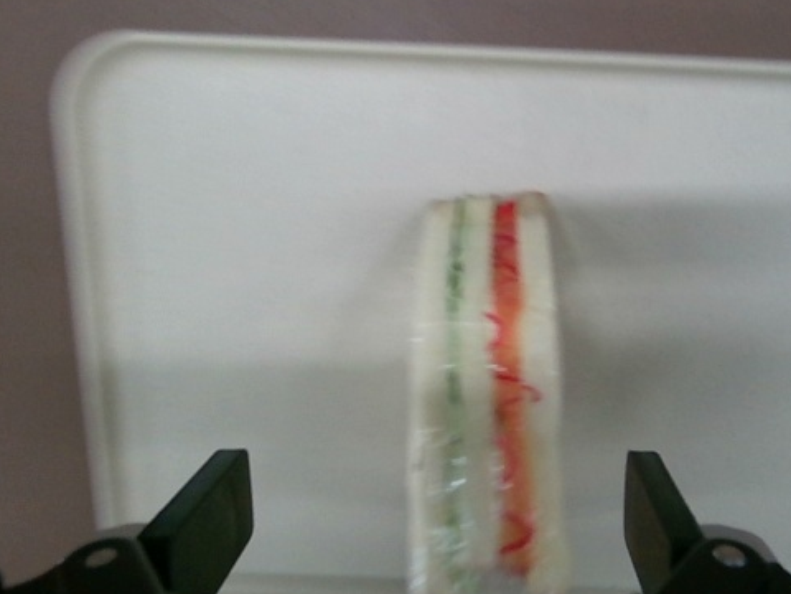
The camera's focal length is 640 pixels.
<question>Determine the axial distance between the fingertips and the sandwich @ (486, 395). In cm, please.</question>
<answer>3.5 cm in the pointing direction.</answer>
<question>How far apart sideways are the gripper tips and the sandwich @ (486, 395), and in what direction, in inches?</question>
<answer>Should be 0.4 in right.</answer>
